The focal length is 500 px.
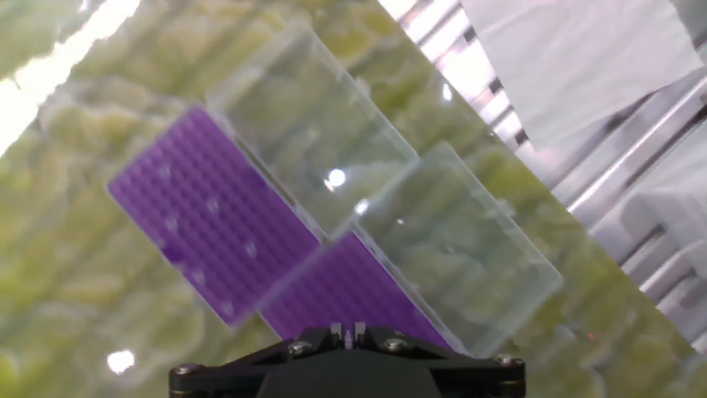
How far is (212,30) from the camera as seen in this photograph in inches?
13.98

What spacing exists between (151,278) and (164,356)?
57 millimetres

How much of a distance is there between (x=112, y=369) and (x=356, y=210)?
0.209 meters

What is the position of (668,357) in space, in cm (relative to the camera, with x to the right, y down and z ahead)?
(22.5, 11.6, 35.9)

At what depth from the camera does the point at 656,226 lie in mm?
361

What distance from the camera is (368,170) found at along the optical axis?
1.170 ft

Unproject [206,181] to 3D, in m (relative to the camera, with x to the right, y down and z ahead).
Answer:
(-0.094, -0.009, 0.314)

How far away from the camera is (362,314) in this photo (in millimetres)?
316

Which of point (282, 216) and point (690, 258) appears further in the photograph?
point (690, 258)

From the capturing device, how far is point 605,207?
36.0 centimetres

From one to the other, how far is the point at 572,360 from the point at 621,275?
0.070 metres

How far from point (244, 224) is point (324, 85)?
0.116 metres

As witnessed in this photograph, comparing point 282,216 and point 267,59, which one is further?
point 267,59

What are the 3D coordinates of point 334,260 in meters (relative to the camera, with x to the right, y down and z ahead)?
(-0.014, 0.041, 0.315)

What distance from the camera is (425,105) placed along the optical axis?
0.356 m

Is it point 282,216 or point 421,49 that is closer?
point 282,216

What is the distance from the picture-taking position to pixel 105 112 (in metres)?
0.356

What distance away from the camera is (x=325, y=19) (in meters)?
0.355

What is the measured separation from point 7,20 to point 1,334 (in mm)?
225

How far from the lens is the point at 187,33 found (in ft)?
1.165

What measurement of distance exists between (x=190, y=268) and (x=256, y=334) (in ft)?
0.252
